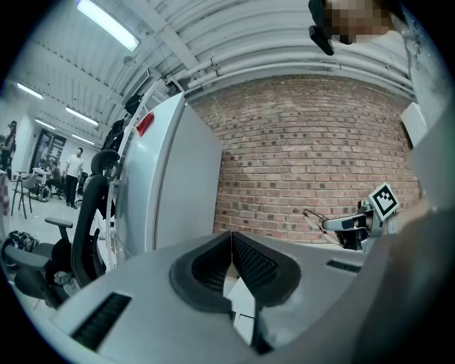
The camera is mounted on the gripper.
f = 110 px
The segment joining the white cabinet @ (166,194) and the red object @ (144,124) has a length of 44.9 cm.
